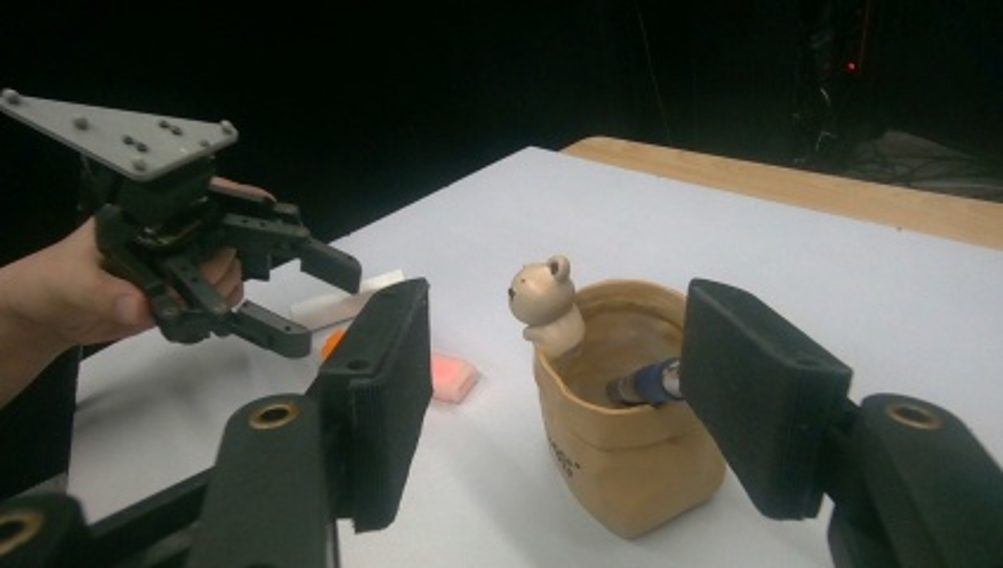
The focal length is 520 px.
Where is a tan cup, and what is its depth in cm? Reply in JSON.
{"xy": [639, 455], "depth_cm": 17.7}
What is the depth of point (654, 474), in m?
0.183
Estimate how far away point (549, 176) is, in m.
0.549
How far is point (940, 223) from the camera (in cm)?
36.5
